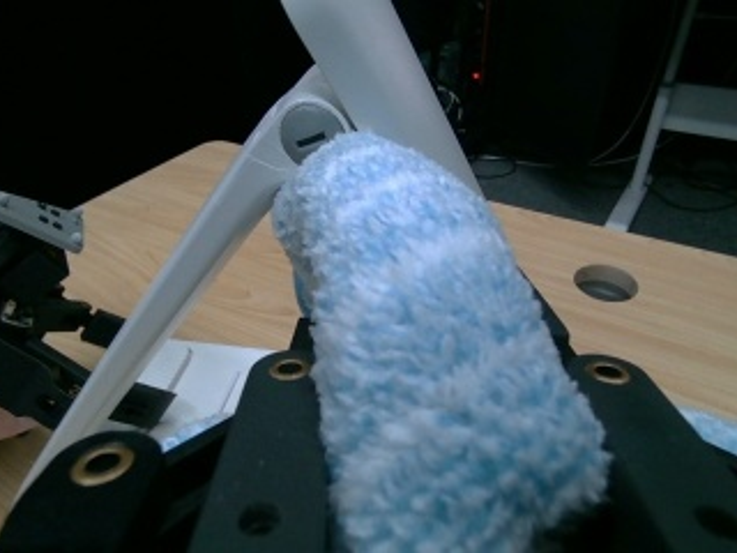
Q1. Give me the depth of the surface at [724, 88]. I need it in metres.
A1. about 1.633m

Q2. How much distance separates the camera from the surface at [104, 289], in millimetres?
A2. about 454mm

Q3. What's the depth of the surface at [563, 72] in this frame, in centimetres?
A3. about 152.0cm

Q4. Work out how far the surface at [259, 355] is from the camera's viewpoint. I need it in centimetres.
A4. about 35.4cm

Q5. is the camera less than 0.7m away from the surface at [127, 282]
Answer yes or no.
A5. yes

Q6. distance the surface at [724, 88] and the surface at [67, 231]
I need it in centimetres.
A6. about 201.4cm

